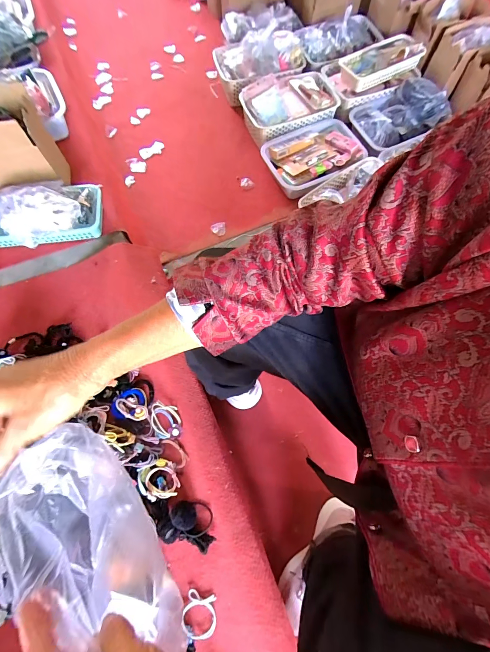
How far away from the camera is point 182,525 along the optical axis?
48.0cm

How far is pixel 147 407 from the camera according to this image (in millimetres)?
562

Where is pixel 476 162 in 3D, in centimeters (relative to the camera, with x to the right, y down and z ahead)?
(11.7, -8.3, 15.4)

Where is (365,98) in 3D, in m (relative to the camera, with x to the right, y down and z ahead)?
(0.405, -0.765, 1.018)

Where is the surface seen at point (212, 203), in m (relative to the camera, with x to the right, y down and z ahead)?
(-0.101, -0.384, 0.952)

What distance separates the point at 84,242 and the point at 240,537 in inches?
27.46

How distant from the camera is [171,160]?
40.07 inches

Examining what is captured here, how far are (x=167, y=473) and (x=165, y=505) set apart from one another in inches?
1.94

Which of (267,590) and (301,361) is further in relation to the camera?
(267,590)

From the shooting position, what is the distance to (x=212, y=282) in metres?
0.27

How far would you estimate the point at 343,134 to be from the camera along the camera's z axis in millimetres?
951

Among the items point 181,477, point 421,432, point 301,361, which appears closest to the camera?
point 421,432

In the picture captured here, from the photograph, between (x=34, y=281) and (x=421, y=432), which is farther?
(x=34, y=281)

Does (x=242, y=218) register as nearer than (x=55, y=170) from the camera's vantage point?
No

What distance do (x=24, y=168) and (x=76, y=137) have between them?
268 millimetres

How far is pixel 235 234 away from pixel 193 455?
64.0 centimetres

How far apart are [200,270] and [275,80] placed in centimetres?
108.1

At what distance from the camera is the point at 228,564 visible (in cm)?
47.6

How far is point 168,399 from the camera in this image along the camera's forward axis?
0.56 metres

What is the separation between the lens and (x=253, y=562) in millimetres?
494

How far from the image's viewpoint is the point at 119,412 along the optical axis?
543 millimetres

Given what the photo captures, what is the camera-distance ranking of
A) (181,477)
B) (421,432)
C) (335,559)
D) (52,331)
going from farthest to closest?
(52,331)
(181,477)
(335,559)
(421,432)

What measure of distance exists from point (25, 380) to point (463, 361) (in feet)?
0.98
